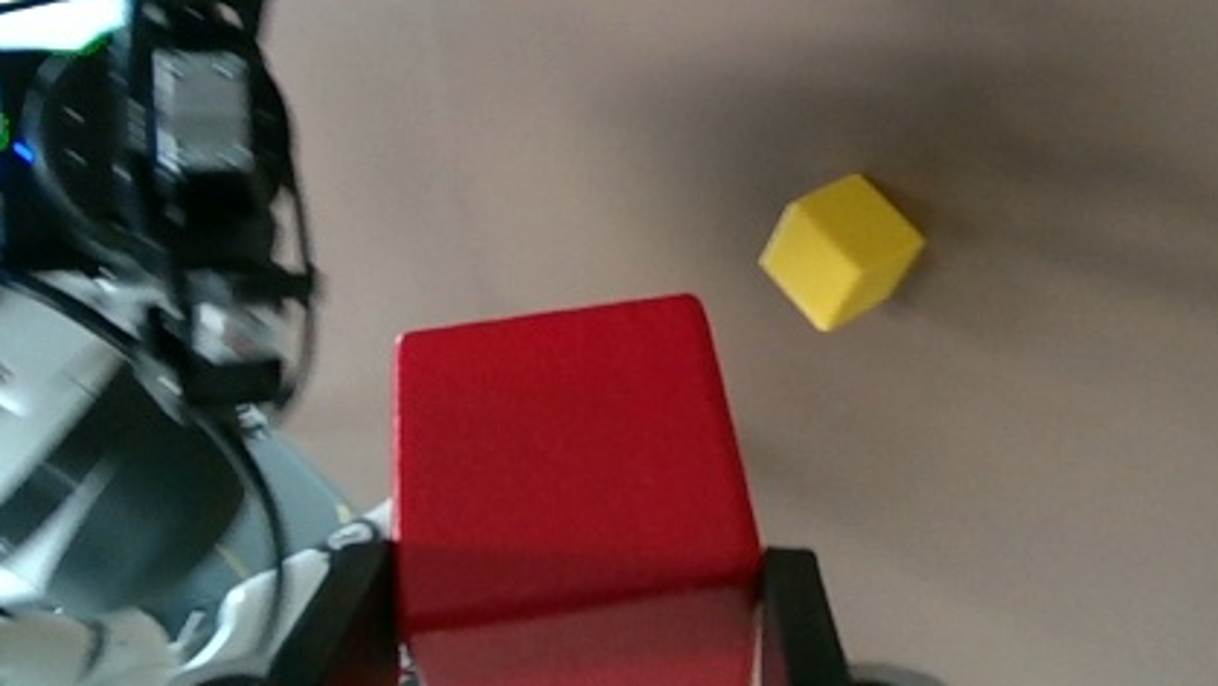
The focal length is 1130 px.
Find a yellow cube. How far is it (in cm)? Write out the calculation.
Position in the image: (838, 254)
Edges: (790, 298), (887, 201)
Apparent size = √((887 - 790)² + (298 - 201)²) = 137 px
Actual size ≈ 6.7 cm
Depth = focal length × actual size / apparent size = 1130 × 6.7 / 137 = 55.3 cm
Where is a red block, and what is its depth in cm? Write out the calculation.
Position in the image: (579, 559)
Edges: (396, 547), (747, 497)
Apparent size = √((747 - 396)² + (547 - 497)²) = 355 px
Actual size ≈ 4.9 cm
Depth = focal length × actual size / apparent size = 1130 × 4.9 / 355 = 15.6 cm
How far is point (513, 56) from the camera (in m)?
0.785
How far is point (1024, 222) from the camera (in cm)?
49.8
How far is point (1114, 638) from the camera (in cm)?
53.4
